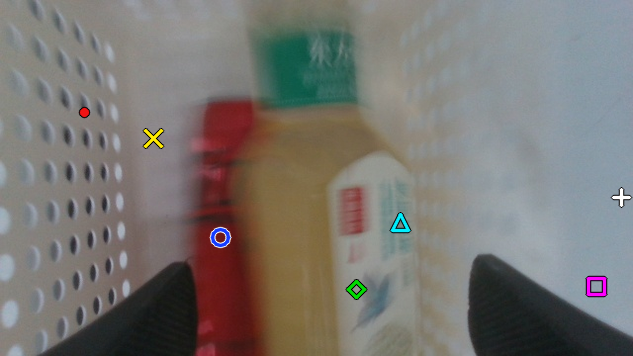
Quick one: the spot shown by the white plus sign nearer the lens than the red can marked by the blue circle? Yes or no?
no
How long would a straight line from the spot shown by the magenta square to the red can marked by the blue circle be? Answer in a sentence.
In the real scene, the spot shown by the magenta square and the red can marked by the blue circle are separated by 24 cm, point to point.
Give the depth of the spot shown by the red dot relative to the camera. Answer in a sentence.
The spot shown by the red dot has a depth from the camera of 21 cm.
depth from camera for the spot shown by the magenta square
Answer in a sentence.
The estimated depth of the spot shown by the magenta square from the camera is 29 cm.
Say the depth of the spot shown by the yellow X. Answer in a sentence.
The spot shown by the yellow X has a depth from the camera of 25 cm.
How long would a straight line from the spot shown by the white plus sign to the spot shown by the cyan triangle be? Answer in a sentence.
The distance from the spot shown by the white plus sign to the spot shown by the cyan triangle is 18 cm.
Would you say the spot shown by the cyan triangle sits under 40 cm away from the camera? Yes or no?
yes
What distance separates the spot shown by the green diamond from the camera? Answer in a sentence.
The camera depth at the spot shown by the green diamond is 20 cm.
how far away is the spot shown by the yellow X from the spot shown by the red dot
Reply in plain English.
Straight-line distance, the spot shown by the red dot to the spot shown by the yellow X: 4 cm.
